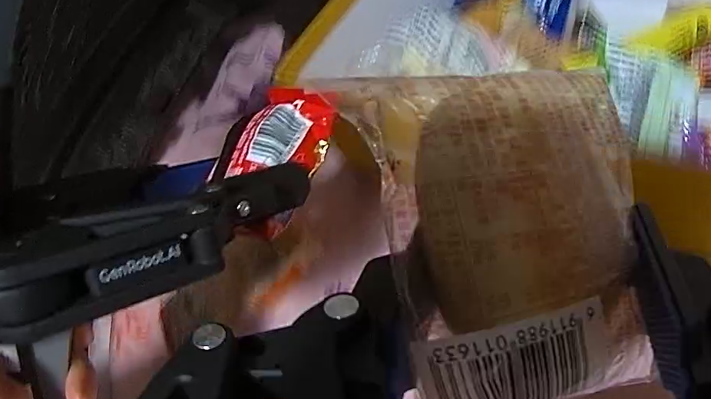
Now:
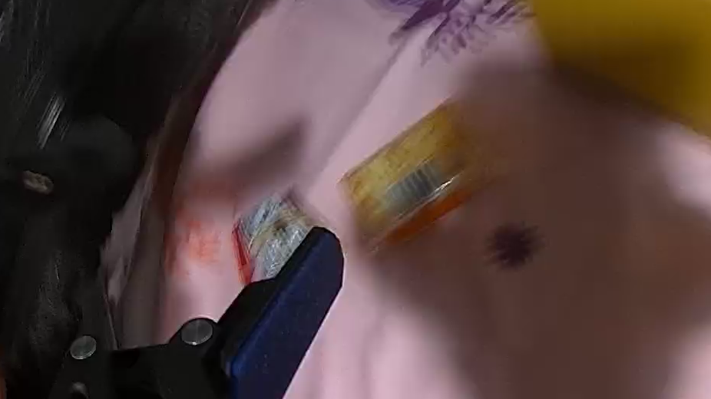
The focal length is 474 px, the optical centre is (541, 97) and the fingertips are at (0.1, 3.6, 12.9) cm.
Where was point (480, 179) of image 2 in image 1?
[307, 265]
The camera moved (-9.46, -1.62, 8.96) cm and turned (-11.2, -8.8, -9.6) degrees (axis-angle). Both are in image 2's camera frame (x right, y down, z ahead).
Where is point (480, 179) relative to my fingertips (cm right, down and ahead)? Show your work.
Same point in image 1: (307, 265)
Lens distortion: too large to triangulate
Depth by eye: about 24.2 cm
Right of the camera = (x - centre x) * depth / focal length = (480 - 541) * 24.2 / 474 = -3.1 cm
Down from the camera = (y - centre y) * depth / focal length = (179 - 97) * 24.2 / 474 = 4.2 cm
From the fingertips = (right, down, depth) - fingertips = (-3.1, 4.2, 24.2) - (0.1, 3.6, 12.9) = (-3.2, 0.6, 11.3) cm
If I closed now, would that point be between the fingertips? no
